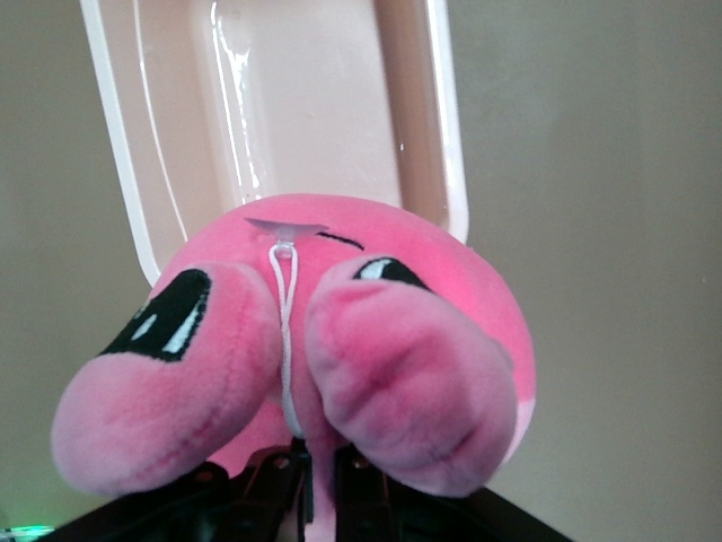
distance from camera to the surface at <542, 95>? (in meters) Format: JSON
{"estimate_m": 0.407}
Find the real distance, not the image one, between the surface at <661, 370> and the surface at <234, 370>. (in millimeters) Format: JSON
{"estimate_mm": 483}
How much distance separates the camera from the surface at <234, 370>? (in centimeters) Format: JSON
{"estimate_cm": 10.7}
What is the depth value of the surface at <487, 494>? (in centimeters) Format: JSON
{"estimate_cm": 10.4}
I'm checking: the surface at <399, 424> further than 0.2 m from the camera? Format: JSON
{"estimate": false}
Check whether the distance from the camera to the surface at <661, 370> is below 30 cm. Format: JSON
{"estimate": false}
